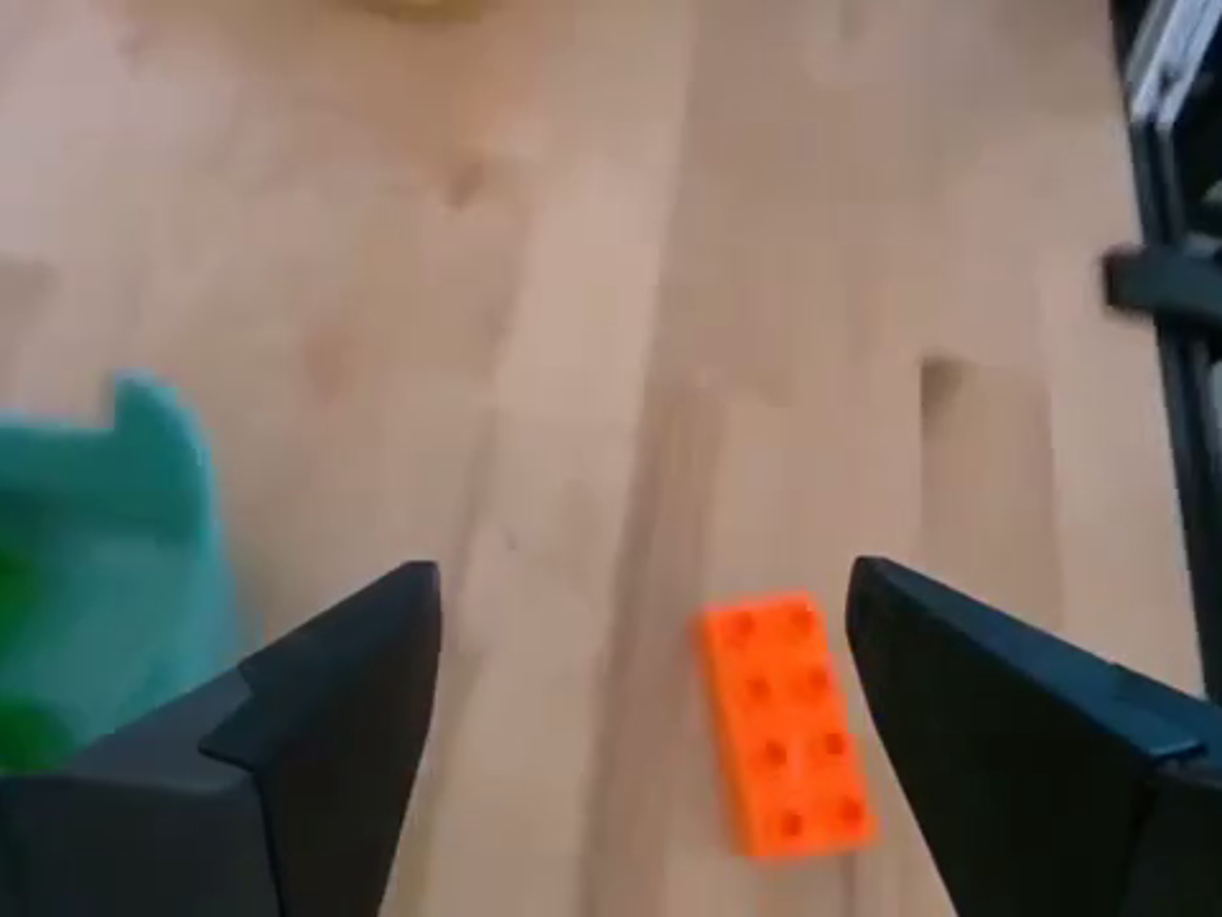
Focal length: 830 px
2 cm of clearance, enough for the orange studded block? (Y/N)
N
Before I go further, how long is the orange studded block in centimeters? Just the number.
6.6
i need the depth for the orange studded block
Report lengths in centimeters. Just the number.
22.8
